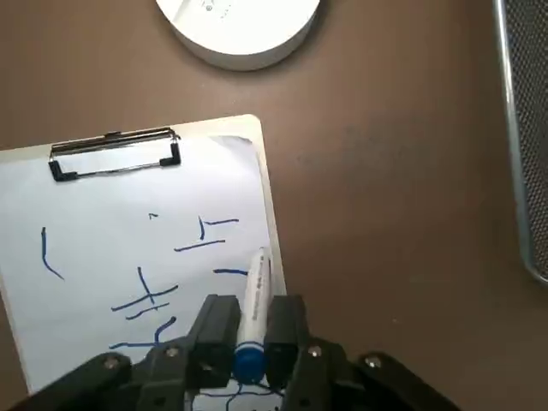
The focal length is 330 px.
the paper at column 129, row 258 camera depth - 0.26 m
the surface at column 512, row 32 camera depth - 0.21 m
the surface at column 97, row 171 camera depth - 0.25 m
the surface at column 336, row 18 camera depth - 0.25 m
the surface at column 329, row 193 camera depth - 0.27 m
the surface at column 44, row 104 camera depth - 0.25 m
